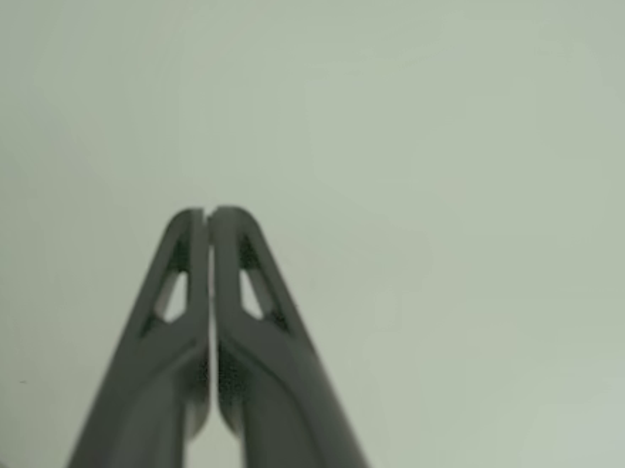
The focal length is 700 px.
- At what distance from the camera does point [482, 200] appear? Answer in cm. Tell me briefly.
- Its depth is about 78 cm.
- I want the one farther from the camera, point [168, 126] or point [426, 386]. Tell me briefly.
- It's point [426, 386].
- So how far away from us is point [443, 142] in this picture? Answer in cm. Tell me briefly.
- Roughly 73 cm.
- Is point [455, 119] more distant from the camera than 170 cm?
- No.
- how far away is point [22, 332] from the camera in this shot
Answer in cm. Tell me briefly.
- Roughly 84 cm.
